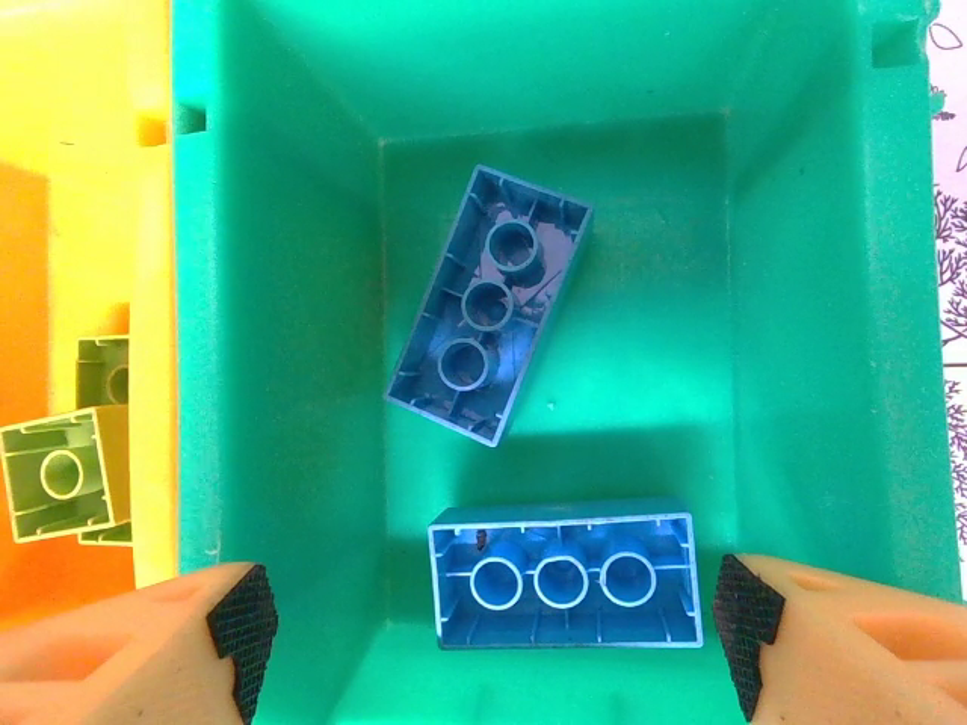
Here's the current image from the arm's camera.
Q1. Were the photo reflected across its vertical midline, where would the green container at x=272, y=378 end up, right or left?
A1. right

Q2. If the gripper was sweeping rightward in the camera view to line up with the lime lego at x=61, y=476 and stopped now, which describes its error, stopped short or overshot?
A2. overshot

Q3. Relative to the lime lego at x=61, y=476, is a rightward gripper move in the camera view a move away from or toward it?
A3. away from

